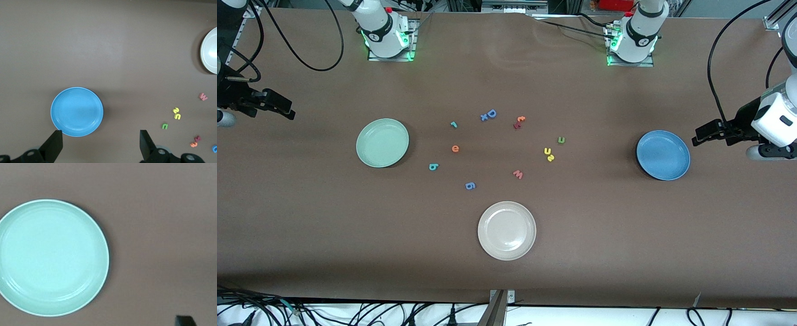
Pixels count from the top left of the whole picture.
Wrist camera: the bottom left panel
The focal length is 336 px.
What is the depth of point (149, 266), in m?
0.571
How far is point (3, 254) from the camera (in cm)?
56.0
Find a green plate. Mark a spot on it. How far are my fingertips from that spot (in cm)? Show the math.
Where the fingertips would meet: pixel (79, 322), depth ≈ 16.4 cm
Green plate: pixel (48, 257), depth ≈ 56.6 cm
Ahead = object depth - fingertip depth = 56.6 - 16.4 = 40.2 cm
Right of the fingertips ≈ -8.0 cm
Down from the fingertips ≈ 3.5 cm
Straight-line distance = sqrt(ahead^2 + right^2 + down^2) = sqrt(40.2^2 + (-8.0)^2 + 3.5^2) = 41.1 cm
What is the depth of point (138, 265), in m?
0.571
